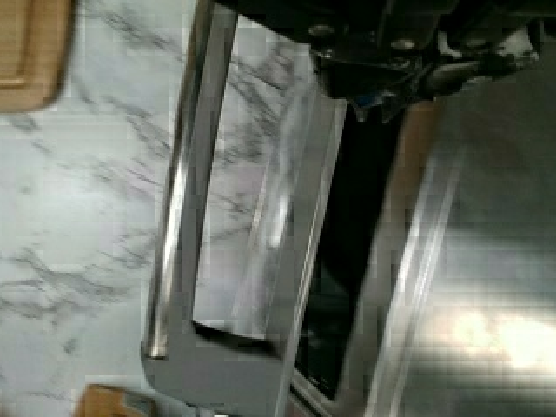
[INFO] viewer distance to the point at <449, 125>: 0.224 m.
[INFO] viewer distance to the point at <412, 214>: 0.227 m.
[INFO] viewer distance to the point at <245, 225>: 0.421 m.
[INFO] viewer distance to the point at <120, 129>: 0.398 m.
